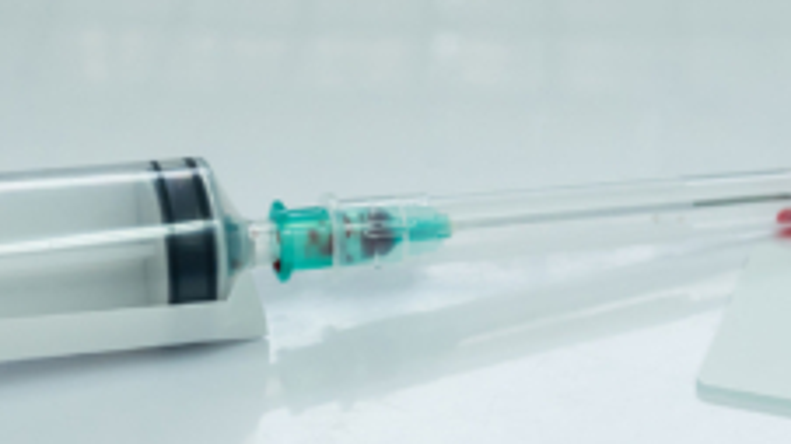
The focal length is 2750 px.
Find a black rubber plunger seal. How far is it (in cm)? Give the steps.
Location: (190, 232)
Endpoints: (180, 162), (201, 302)
Span in pixels = sqrt((201 - 180)**2 + (302 - 162)**2) = 142 px
True span ~ 1.9 cm
Distance = focal length * true span / span in pixels = 2750 * 1.9 / 142 = 36.8 cm
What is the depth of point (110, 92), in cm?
43.6
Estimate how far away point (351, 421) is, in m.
0.362
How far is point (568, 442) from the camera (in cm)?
35.8
